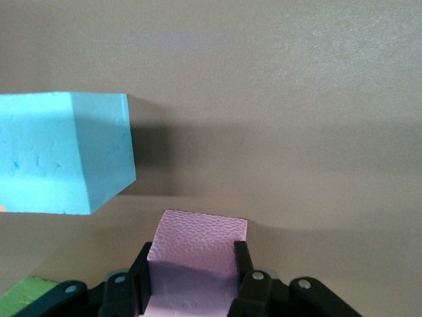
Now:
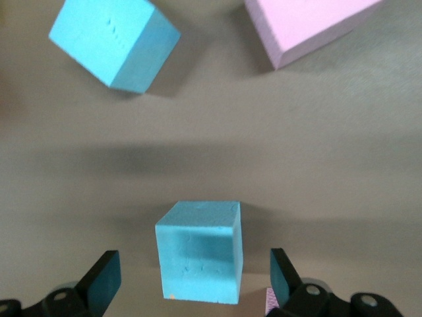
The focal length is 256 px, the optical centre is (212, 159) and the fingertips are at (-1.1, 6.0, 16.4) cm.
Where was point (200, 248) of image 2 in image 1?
[30, 131]
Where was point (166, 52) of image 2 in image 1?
out of view
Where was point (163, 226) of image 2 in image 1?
out of view
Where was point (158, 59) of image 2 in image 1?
out of view
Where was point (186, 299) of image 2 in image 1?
[23, 211]
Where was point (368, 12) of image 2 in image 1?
out of view
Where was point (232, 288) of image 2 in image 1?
[81, 190]
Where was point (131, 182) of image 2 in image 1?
out of view
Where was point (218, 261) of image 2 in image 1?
[58, 151]
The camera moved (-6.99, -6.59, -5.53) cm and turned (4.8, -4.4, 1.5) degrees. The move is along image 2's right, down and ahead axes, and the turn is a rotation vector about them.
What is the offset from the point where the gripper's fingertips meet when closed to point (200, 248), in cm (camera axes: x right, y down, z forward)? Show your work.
Match in image 1: (30, 131)
Lens distortion: small
Without the rotation = (30, 131) rotated by (-4.8, 4.4, -1.5) degrees = (59, 158)
Shift in x = 59 - 200 = -141 px
Pixels from centre = 59 - 212 = -153 px
Depth = (focal length · move right - pixels from centre · move ahead) / shift = (256 · (-6.99) - (-153) · (-5.53)) / (-141) = (-1789.44 - 846.09) / (-141) = -2635.53 / (-141) = 18.7 cm
Right of the camera = (x - centre x) · depth / focal length = (200 - 212) · 18.7 / 256 = -0.9 cm
Down from the camera = (y - centre y) · depth / focal length = (248 - 159) · 18.7 / 256 = 6.5 cm
From the fingertips = (right, down, depth) - fingertips = (-0.9, 6.5, 18.7) - (-1.1, 6.0, 16.4) = (0.2, 0.5, 2.3) cm
Between the fingers? no
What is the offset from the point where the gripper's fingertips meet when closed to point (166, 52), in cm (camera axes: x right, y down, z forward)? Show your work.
Match in image 1: out of view, so can't triangulate
Depth by eye ≈ 21.7 cm
Right of the camera = (x - centre x) · depth / focal length = (166 - 212) · 21.7 / 256 = -3.9 cm
Down from the camera = (y - centre y) · depth / focal length = (52 - 159) · 21.7 / 256 = -9.1 cm
From the fingertips = (right, down, depth) - fingertips = (-3.9, -9.1, 21.7) - (-1.1, 6.0, 16.4) = (-2.8, -15.1, 5.3) cm
Between the fingers? no
